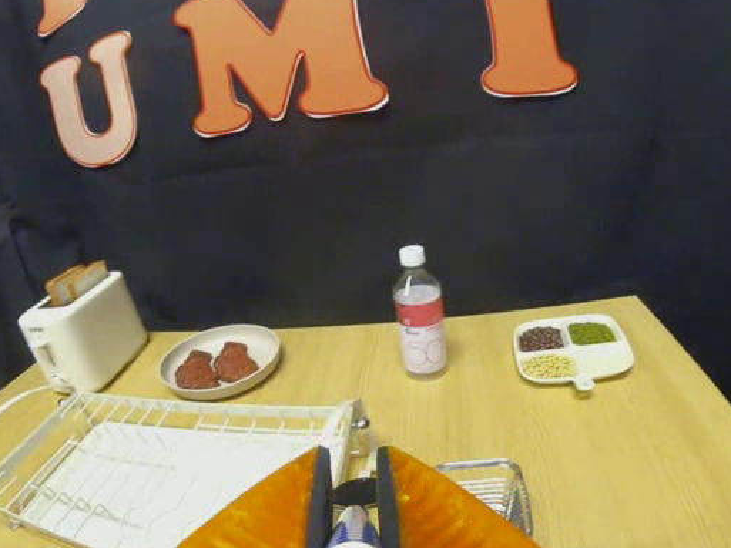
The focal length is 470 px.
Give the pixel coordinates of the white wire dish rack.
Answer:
(109, 456)

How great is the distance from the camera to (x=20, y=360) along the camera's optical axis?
851mm

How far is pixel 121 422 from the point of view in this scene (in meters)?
0.510

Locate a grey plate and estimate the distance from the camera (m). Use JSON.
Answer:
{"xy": [220, 360], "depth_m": 0.646}

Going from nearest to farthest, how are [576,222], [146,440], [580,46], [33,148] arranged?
[146,440] < [580,46] < [576,222] < [33,148]

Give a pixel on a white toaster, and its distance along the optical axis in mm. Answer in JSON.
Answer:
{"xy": [83, 328], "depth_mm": 577}

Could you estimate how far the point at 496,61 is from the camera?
0.594 metres

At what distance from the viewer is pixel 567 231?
26.91 inches

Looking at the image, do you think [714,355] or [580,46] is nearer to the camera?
[580,46]

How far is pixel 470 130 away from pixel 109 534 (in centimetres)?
74.0

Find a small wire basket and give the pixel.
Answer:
(490, 481)

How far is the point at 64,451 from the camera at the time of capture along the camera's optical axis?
454 mm

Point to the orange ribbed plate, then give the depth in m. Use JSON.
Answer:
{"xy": [251, 534], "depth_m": 0.091}

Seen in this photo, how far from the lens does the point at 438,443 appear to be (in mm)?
457

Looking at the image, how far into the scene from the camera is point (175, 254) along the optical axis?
834 mm

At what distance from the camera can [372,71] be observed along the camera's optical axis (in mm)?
632

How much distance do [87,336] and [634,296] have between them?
33.04 inches

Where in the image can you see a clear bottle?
(419,313)

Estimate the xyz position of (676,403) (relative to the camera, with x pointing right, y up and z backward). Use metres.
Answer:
(0.346, -0.167, -0.417)

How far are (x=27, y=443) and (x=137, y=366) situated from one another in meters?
0.302

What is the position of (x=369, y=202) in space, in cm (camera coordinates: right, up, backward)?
(0.7, 12.7, -72.2)

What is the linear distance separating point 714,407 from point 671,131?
470 millimetres
